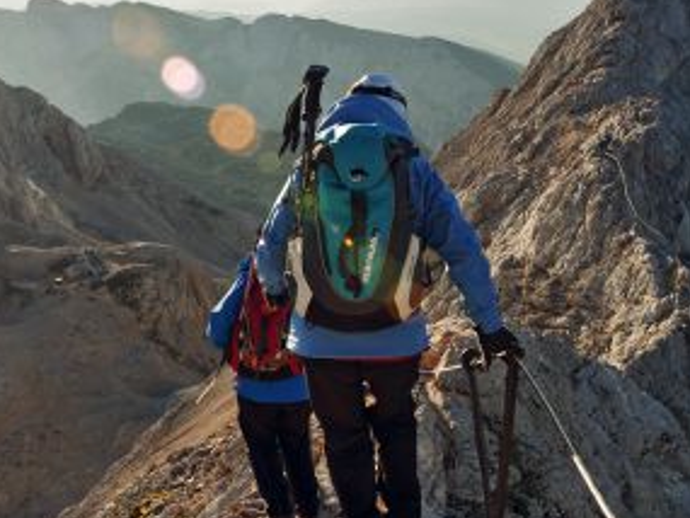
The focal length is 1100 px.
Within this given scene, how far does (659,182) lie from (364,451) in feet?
30.6

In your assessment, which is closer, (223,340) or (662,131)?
(223,340)

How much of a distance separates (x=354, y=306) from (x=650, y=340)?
6259 mm

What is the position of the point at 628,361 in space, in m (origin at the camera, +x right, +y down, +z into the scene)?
(2.85, 1.03, 10.87)

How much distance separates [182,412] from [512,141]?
7.01m

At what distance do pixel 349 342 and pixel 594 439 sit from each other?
4.10 m

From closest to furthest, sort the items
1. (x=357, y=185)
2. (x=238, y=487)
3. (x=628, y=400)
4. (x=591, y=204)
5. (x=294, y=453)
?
(x=357, y=185), (x=294, y=453), (x=238, y=487), (x=628, y=400), (x=591, y=204)

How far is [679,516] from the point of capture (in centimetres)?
922

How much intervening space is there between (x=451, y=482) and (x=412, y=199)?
2.43 m

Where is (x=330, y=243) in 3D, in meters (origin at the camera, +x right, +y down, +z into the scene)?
(-0.07, -0.08, 5.69)

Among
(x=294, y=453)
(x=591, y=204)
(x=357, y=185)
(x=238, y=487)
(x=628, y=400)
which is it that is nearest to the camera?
(x=357, y=185)

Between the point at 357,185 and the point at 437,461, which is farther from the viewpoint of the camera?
the point at 437,461

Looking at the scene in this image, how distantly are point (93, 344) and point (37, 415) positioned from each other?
8.94ft

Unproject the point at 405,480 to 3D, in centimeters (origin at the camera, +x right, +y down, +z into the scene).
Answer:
(34, 124, 612)

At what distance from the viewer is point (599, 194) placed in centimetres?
1357

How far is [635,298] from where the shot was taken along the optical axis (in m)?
11.8

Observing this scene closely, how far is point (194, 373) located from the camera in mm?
28753

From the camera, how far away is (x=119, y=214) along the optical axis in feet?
164

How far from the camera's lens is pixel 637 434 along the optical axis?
984 cm

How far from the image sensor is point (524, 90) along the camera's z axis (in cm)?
2241

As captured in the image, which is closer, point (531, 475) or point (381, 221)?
point (381, 221)

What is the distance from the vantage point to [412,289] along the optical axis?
5768mm

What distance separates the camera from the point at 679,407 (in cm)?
1063
